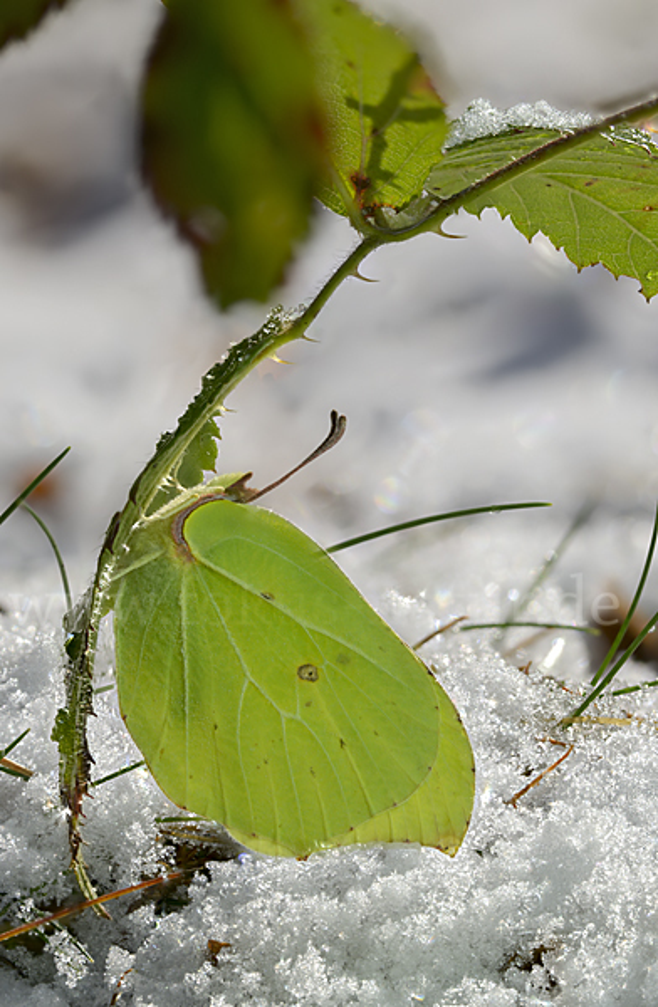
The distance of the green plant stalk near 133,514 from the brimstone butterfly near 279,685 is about 0.02 m.
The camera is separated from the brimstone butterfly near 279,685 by 0.07 m.
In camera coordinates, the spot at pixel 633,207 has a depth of 0.06 m.
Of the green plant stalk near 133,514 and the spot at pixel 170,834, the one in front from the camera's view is the green plant stalk near 133,514.
